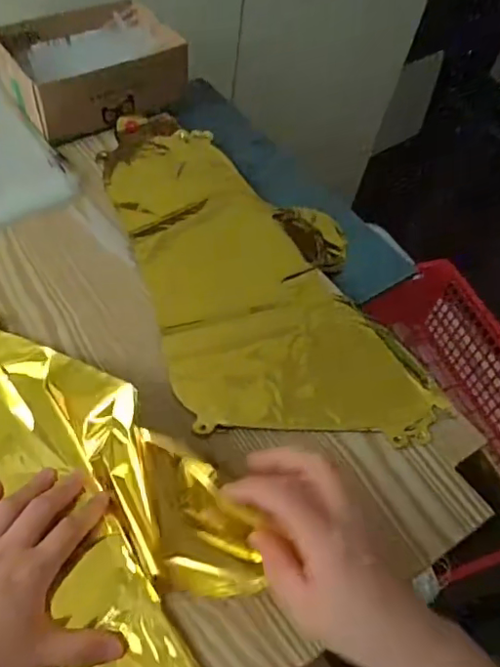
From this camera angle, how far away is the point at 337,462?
42.4cm

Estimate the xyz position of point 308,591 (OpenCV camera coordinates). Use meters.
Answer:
(0.030, 0.135, 0.281)

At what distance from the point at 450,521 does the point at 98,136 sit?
0.528 metres

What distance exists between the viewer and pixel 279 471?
30.6cm

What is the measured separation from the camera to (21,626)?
0.304 metres

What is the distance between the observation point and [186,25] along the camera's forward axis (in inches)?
29.29

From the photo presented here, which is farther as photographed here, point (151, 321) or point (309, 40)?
point (309, 40)

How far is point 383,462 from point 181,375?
0.175 metres

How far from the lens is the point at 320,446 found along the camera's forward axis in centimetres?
43.1

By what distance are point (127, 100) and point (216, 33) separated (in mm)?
202

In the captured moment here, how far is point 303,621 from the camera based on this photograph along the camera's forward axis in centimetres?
27.6

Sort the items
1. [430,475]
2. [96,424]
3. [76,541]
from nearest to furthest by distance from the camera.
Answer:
[76,541] → [96,424] → [430,475]

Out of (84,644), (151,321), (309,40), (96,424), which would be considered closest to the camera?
(84,644)

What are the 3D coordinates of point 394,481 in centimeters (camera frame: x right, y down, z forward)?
(11.1, 11.5, 42.5)

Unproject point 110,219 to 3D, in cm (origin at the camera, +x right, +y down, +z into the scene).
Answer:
(-13.9, -11.3, 54.6)

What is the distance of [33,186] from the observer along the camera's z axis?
0.561 m

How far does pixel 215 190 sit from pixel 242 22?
295mm

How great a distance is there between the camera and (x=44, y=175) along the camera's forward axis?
570mm

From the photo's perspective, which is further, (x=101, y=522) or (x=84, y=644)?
(x=101, y=522)

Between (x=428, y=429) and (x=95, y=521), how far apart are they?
0.270 metres

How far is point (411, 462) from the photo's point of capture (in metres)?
0.436

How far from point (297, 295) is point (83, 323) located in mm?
196

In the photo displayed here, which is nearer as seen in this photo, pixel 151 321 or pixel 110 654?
pixel 110 654
